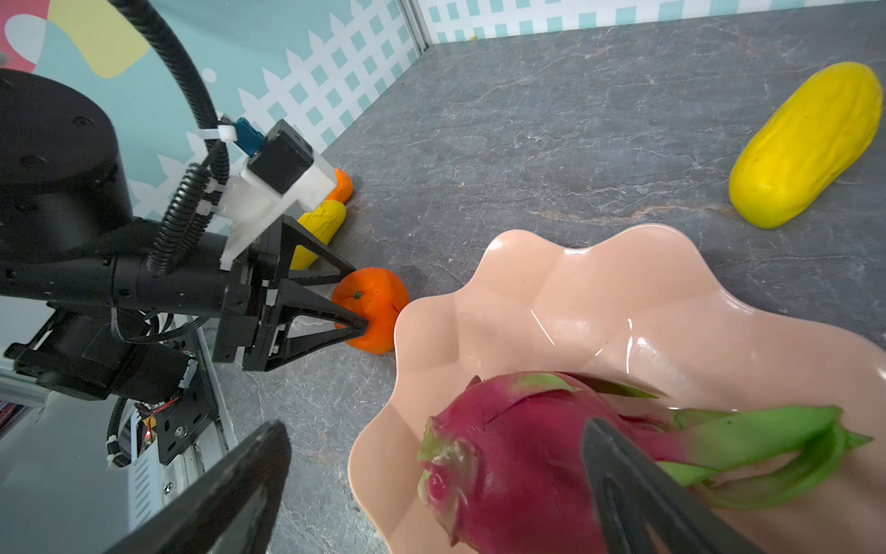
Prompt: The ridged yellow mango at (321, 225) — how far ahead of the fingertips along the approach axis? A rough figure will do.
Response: 34 centimetres along the approach axis.

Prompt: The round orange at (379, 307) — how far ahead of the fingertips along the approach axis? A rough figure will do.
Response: 17 centimetres along the approach axis.

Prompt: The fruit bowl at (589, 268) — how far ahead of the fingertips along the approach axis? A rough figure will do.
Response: 14 centimetres along the approach axis.

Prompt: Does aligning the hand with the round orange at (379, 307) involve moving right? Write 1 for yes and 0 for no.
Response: 0

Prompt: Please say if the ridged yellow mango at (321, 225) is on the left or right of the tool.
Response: Left, judging by the image.

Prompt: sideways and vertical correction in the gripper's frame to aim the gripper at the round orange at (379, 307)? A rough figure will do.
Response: The in-plane displacement from the gripper axis to the round orange at (379, 307) amounts to 5 centimetres to the left and 7 centimetres down.

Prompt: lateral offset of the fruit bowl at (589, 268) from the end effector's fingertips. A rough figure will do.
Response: 11 centimetres to the right.

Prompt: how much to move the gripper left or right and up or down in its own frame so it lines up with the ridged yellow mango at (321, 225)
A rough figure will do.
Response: It's 15 centimetres to the left and 6 centimetres down.

